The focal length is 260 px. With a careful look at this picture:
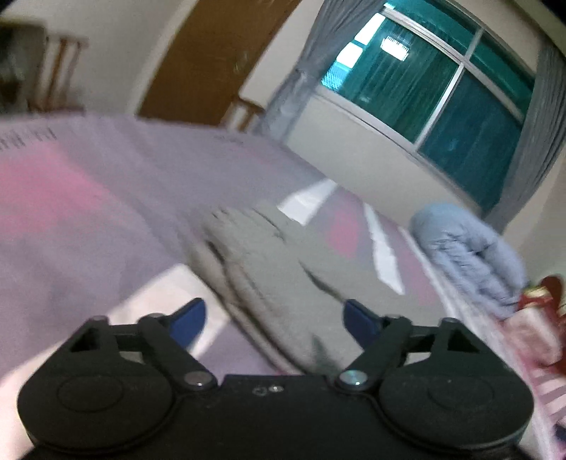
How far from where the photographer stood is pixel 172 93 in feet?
4.892

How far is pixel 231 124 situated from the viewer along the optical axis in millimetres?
1574

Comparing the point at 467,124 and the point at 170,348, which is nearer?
the point at 170,348

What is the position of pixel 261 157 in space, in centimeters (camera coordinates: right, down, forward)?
(-4.5, -21.8, 67.0)

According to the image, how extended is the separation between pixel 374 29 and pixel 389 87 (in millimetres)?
460

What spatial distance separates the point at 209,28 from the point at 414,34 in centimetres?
141.4

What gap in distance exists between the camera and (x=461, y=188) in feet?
4.918

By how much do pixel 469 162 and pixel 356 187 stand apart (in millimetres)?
890

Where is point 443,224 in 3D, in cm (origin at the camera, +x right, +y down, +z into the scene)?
(59.0, -6.0, 81.7)

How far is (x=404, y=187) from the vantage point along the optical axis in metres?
1.540

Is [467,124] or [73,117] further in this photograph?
[467,124]

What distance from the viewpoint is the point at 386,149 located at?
1495 millimetres

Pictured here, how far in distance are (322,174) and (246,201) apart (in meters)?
0.791

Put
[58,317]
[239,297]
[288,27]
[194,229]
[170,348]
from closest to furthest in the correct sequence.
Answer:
[170,348], [58,317], [239,297], [194,229], [288,27]

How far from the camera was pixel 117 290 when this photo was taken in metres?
0.131

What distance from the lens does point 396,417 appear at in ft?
0.141

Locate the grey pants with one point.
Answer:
(283,269)

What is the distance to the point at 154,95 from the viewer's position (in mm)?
1483
